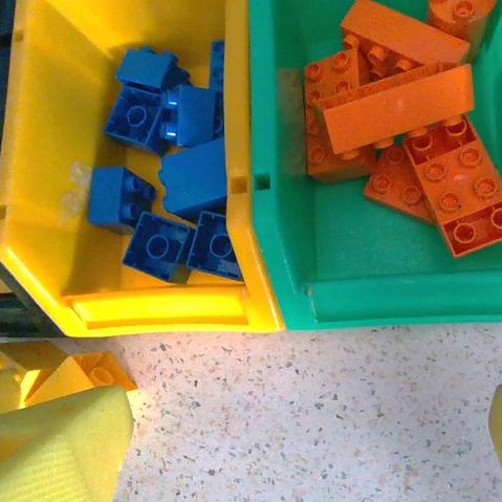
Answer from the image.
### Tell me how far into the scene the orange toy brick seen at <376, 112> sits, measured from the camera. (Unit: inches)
6.6 inches

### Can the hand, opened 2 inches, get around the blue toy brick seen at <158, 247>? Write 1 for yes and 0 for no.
1

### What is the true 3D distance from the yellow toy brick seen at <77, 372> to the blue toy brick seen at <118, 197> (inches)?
3.8 inches

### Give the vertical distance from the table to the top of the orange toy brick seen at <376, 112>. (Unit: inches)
2.7 inches

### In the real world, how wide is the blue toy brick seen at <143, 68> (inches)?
0.9 inches

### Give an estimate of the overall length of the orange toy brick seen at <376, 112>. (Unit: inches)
2.5 inches

